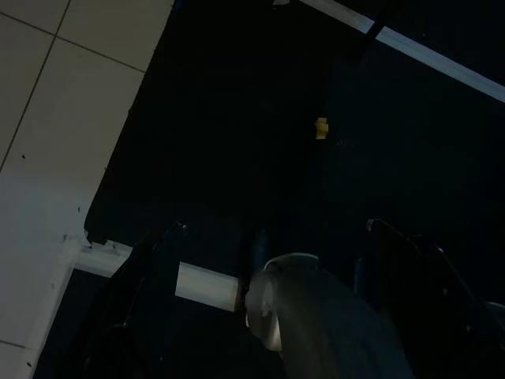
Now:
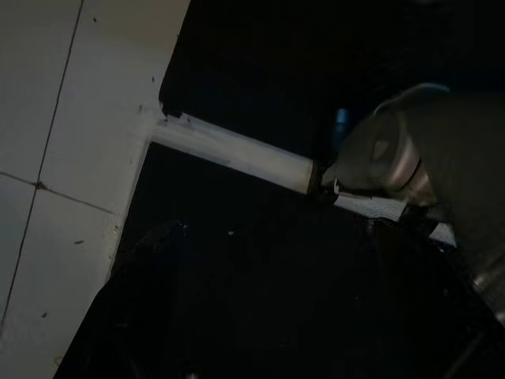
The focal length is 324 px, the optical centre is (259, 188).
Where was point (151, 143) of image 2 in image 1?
[74, 270]
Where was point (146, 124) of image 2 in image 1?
[70, 251]
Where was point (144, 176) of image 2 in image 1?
[64, 304]
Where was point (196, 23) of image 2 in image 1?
[123, 158]
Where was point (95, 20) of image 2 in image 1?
[23, 157]
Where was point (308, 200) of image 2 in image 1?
[236, 318]
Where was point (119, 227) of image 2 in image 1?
[33, 364]
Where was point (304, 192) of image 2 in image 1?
[232, 310]
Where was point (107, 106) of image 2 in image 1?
[29, 235]
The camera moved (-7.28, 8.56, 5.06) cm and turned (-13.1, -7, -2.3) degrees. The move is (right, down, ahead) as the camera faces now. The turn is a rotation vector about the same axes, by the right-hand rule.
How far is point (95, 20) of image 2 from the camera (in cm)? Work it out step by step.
In image 1: (23, 157)
Lens distortion: too large to triangulate
Estimated depth ≈ 58.3 cm
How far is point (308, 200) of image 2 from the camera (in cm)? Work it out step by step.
In image 1: (236, 318)
Lens distortion: small
Corrected for the turn = (236, 318) rotated by (13.1, 7, 2.3) degrees = (273, 238)
Parallax in y = 238 - 200 = 38 px
Pixels from centre = 238 - 188 = 50 px
Depth = (focal length × move down - pixels from centre × move ahead) / parallax = (324 × 8.56 - 50 × 5.06) / 38 = (2773.44 - 253) / 38 = 2520.44 / 38 = 66.3 cm
